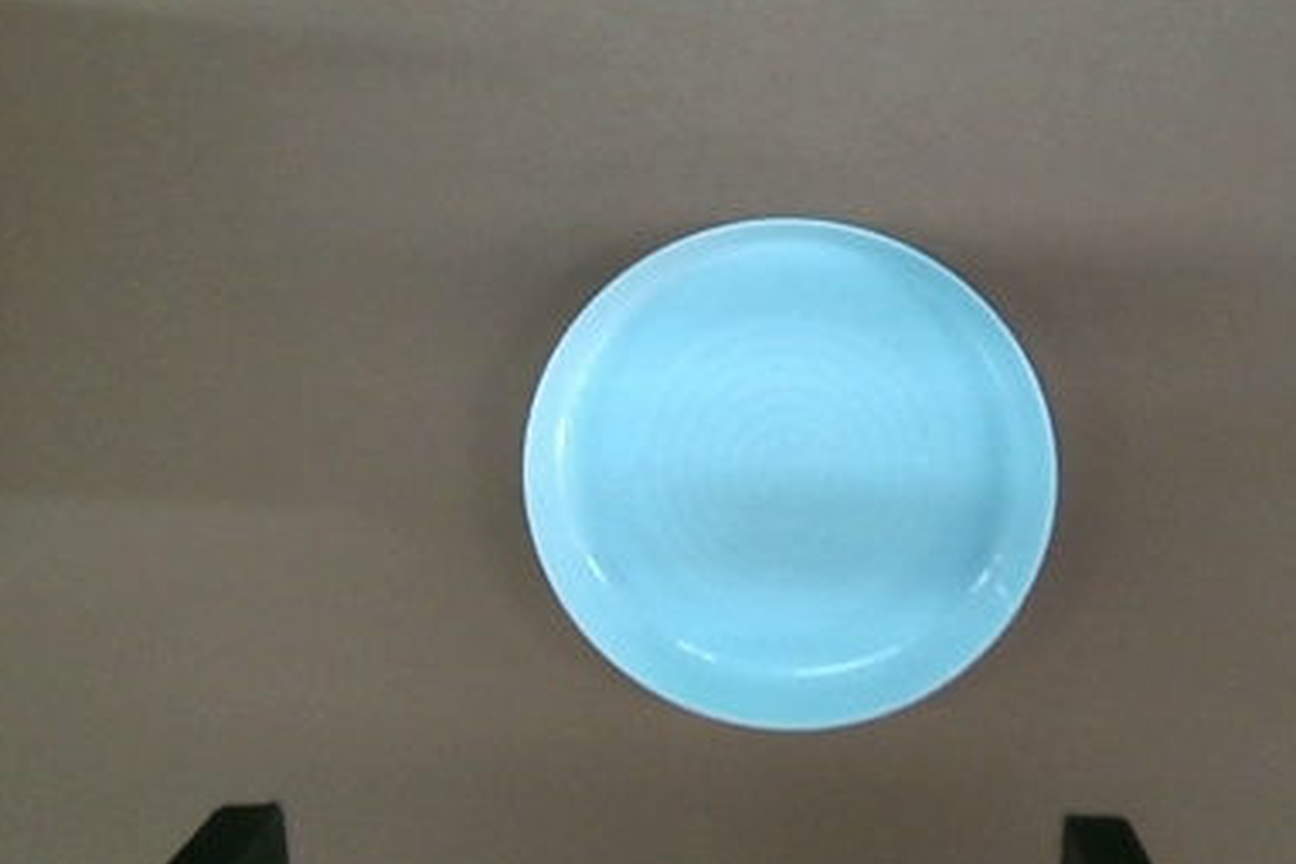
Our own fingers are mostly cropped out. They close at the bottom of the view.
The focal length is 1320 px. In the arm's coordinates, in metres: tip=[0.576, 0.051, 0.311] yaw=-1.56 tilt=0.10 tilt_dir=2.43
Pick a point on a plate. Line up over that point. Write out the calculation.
Plate: pixel (794, 477)
Spot straight below the gripper: (790, 376)
Gap right in the picture ≈ 0.001 m
Gap up in the picture ≈ -0.037 m
Picture right, in the arm's axes = (cos(yaw), sin(yaw)) = (cos(-1.56), sin(-1.56)) = (0.011, -1.000)
Picture up, in the arm's axes = (-sin(yaw), cos(yaw)) = (1.000, 0.011)
Move = gap right · picture right + gap up · picture up = 0.001 · (0.011, -1.000) + (-0.037) · (1.000, 0.011) = (-0.037, -0.001) m
Target = tip + move = (0.576, 0.051) + (-0.037, -0.001) = (0.539, 0.050) m
Distance to move = √((-0.037)² + (-0.001)²) = 0.037 m
Lined up to begin with (within 0.02 m)? 0.037 ≥ 0.02, so no
